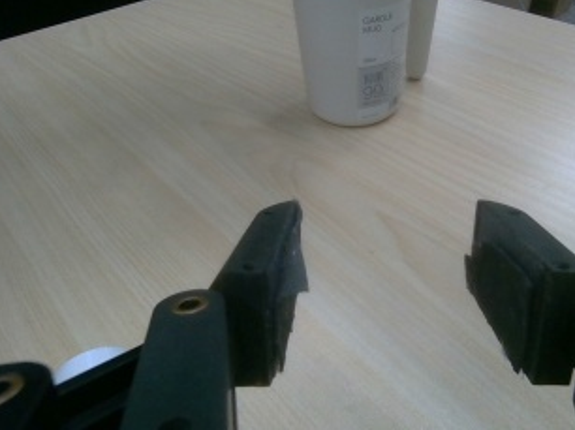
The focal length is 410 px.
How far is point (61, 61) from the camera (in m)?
0.369
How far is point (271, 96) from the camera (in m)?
0.320
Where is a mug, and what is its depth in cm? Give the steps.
Position in the image: (357, 49)
Endpoints: (301, 52), (404, 52)
Size in the image = 404 - 301 = 103 px
Actual size ≈ 6.6 cm
Distance from the camera = focal length · actual size / size in the image = 410 · 6.6 / 103 = 26.3 cm
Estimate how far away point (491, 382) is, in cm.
16.4
